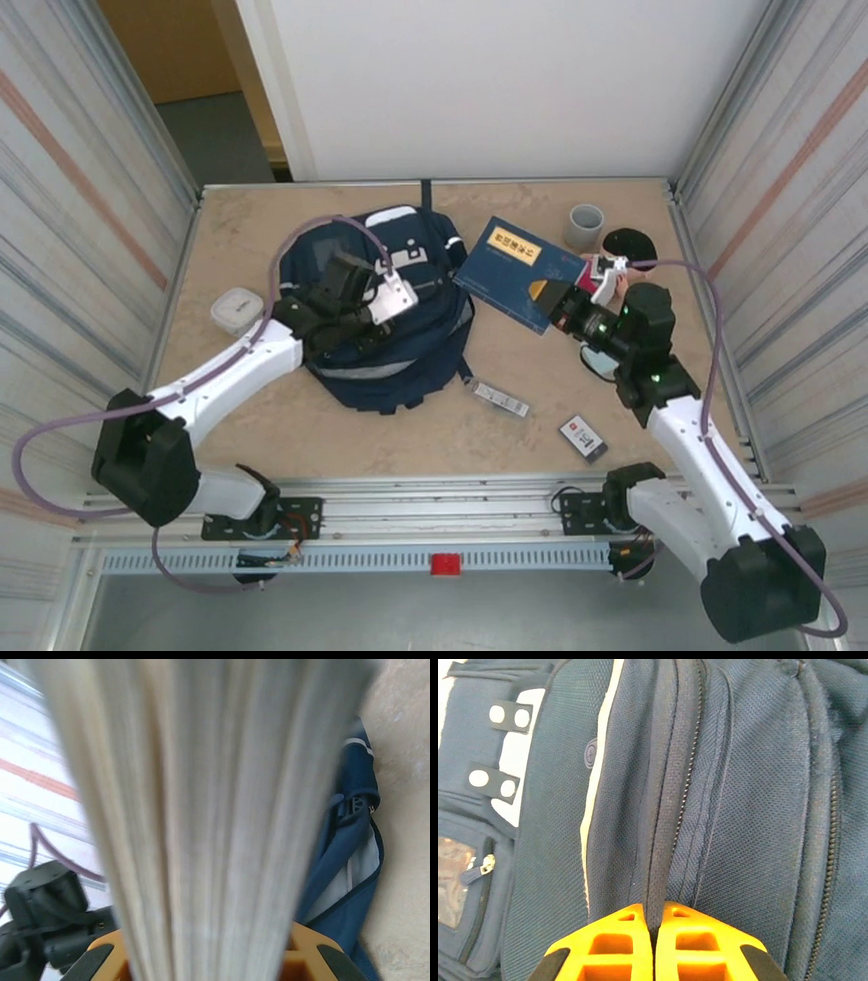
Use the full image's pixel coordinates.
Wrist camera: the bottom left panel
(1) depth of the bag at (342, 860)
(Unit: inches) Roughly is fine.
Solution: 12 inches.
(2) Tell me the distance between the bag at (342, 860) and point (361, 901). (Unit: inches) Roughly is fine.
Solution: 2 inches.
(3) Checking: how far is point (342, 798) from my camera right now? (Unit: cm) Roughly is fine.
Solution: 33 centimetres.
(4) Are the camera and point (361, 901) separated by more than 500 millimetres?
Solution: Nope.
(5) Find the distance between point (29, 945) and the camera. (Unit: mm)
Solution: 290 millimetres.
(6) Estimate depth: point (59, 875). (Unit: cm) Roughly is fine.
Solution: 28 centimetres.
